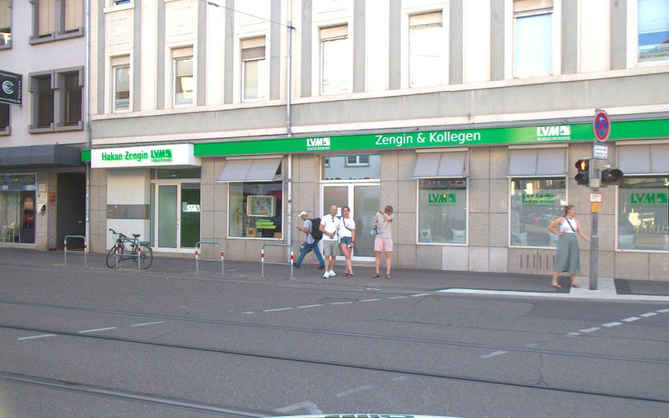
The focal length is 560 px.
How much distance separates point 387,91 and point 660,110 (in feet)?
23.1

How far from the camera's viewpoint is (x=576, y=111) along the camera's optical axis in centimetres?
1406

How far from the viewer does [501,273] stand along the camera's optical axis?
1501cm

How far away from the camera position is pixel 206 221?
1895cm

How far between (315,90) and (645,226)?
388 inches

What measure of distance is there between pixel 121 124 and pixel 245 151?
233 inches

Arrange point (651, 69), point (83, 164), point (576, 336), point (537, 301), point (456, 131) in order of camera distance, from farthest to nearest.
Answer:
point (83, 164) → point (456, 131) → point (651, 69) → point (537, 301) → point (576, 336)

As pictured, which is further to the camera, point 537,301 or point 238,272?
point 238,272

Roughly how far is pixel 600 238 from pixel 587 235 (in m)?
0.30

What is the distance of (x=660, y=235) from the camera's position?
1354cm

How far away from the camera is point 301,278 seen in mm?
14686

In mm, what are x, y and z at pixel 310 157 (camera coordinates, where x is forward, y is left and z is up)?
(17453, 899, 1415)

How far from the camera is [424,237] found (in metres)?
15.9

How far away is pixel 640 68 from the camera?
45.8ft

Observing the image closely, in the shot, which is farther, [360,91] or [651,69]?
[360,91]

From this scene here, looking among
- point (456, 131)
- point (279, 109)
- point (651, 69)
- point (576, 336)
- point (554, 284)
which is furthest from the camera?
point (279, 109)

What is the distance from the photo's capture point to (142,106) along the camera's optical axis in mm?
20332

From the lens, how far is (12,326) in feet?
26.1

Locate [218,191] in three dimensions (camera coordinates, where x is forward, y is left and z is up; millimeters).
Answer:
(18828, 4053, 470)

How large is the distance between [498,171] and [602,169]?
10.6 feet

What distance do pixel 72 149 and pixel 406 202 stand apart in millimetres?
13666

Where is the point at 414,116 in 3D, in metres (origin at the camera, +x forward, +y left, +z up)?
(16.12, -2.12, 2.44)

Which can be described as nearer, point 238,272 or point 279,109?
point 238,272
